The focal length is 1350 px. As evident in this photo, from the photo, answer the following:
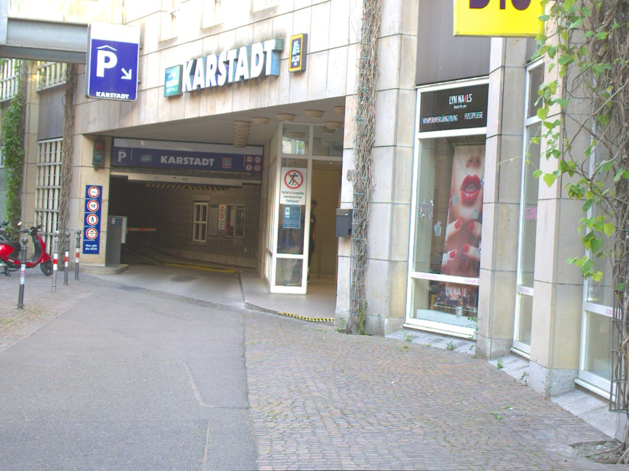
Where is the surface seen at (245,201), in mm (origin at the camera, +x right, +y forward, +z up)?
(-1858, 36336, 922)

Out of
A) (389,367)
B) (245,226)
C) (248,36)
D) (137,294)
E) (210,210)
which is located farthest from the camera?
(210,210)

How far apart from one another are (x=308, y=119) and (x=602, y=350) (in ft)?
40.9

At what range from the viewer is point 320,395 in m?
11.7

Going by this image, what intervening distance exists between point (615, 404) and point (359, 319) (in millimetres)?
7825

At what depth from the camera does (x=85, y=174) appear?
32152mm

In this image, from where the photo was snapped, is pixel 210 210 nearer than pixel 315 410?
No

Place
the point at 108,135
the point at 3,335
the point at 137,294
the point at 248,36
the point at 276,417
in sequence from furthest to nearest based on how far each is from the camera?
the point at 108,135, the point at 137,294, the point at 248,36, the point at 3,335, the point at 276,417

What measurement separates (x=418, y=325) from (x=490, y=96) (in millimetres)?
3229

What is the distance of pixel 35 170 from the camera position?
3684 centimetres

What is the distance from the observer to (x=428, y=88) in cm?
1760

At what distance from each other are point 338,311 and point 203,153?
39.0 feet

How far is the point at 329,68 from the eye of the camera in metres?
19.8

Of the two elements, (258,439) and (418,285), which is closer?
(258,439)

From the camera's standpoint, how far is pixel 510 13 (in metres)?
12.0

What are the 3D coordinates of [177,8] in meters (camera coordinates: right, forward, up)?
(-2.70, 26.69, 4.46)

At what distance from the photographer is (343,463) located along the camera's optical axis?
8.37 meters

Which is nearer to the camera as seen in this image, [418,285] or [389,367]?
[389,367]

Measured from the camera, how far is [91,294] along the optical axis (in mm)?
24815

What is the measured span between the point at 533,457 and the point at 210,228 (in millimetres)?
30629

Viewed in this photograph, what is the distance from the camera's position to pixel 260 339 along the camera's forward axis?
55.2 ft

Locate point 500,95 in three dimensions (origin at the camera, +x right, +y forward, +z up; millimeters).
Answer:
(2132, 15394, 1597)

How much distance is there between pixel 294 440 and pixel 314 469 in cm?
99
